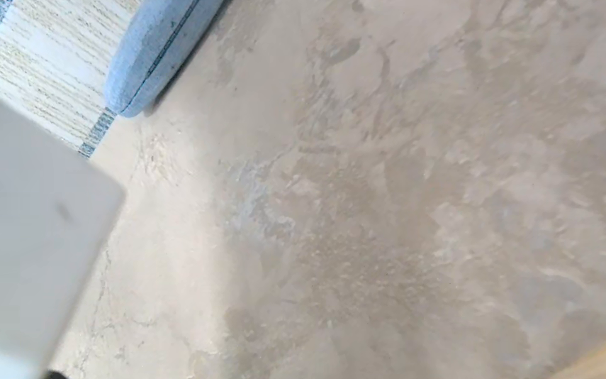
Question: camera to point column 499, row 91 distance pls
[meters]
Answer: 0.153m from the camera.

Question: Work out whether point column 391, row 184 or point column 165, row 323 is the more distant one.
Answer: Point column 165, row 323 is farther.

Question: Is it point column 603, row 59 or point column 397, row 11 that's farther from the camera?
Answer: Probably point column 397, row 11.

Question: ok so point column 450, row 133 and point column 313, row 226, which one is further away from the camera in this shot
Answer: My answer is point column 313, row 226.

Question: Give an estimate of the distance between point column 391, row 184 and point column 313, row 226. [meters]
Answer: About 0.037m apart.

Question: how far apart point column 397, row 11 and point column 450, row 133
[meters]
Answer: Straight line: 0.071m.

